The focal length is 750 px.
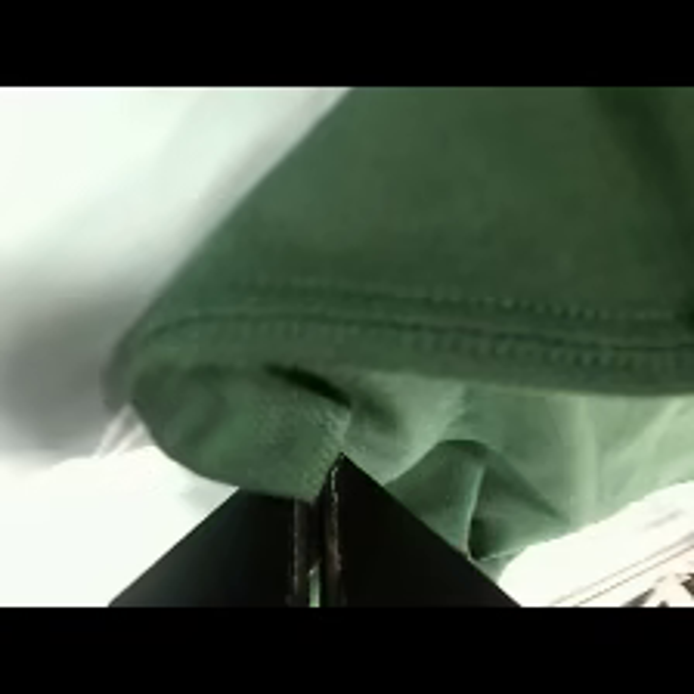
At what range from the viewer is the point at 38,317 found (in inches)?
4.72

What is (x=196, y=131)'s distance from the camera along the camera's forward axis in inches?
4.44

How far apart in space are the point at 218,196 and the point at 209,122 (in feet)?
0.045

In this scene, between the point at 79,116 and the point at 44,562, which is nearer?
the point at 79,116

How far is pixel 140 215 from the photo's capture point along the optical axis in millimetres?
117

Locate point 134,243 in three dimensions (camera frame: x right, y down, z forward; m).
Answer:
(-0.030, -0.019, 0.120)

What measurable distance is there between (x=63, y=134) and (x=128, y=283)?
1.15 inches

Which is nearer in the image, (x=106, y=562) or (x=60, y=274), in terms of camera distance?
(x=60, y=274)

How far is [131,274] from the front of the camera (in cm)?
12.4

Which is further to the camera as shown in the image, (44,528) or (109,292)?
(44,528)

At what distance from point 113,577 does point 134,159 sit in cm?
11.1

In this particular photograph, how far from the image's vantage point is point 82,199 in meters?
0.110

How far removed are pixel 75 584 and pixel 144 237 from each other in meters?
0.095

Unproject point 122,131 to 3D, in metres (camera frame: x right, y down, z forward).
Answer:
(-0.029, -0.033, 0.106)

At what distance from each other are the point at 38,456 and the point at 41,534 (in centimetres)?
2.5

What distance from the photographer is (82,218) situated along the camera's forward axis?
0.368ft

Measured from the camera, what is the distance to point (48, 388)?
131 mm

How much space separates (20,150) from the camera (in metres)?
0.100

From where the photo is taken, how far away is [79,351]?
12.9cm

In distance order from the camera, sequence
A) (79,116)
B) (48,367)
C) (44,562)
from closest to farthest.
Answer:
(79,116) → (48,367) → (44,562)

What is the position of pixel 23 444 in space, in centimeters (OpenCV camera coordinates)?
(-5.5, 1.6, 13.7)

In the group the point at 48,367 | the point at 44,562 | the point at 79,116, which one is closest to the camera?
the point at 79,116
